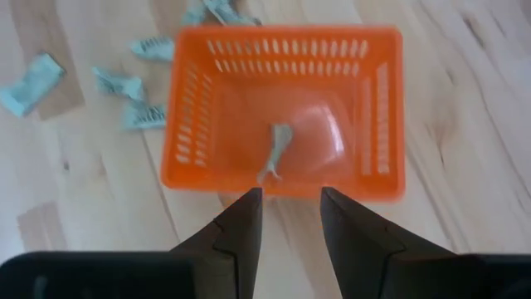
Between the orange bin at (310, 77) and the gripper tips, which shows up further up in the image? The orange bin at (310, 77)
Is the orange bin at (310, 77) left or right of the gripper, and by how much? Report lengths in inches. Right 1.0 in
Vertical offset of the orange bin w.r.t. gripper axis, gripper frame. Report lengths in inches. Up 1.3 in
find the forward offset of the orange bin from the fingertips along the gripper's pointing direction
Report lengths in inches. 5.5 in
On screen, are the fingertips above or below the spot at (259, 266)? Above
